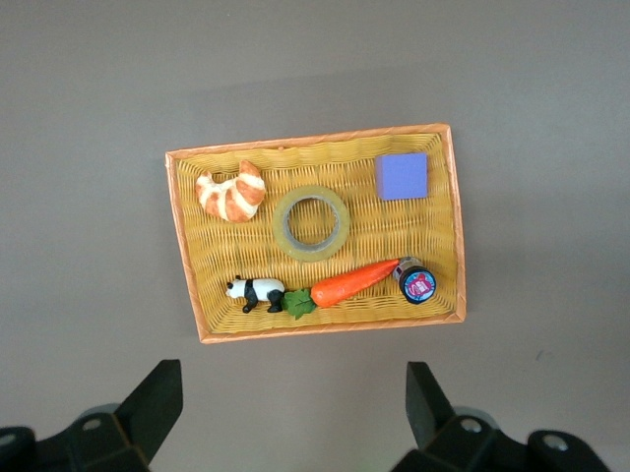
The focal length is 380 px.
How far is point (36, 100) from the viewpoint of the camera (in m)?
0.579

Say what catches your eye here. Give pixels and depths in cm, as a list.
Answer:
- orange-yellow tray [445, 231]: 54.9 cm
- tape [312, 222]: 59.7 cm

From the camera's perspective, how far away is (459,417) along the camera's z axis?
11.1cm

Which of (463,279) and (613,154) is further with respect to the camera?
(613,154)

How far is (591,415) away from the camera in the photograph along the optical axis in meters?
0.641

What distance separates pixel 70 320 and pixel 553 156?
0.818 m

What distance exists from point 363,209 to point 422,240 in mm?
103

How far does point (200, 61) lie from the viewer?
56.6 centimetres

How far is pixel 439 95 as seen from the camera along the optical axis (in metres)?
0.567

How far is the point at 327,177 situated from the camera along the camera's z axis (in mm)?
586

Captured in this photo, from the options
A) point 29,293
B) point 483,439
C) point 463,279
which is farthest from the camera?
point 29,293

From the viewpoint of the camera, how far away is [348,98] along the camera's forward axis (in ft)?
1.871

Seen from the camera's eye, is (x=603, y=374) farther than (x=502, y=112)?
Yes

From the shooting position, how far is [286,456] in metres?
0.664

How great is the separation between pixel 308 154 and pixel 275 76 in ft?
0.435

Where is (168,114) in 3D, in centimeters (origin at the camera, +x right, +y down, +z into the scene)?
(-22.8, -19.2, 57.9)

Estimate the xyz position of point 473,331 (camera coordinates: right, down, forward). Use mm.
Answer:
(255, 150, 622)

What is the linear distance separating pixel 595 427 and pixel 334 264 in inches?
20.80
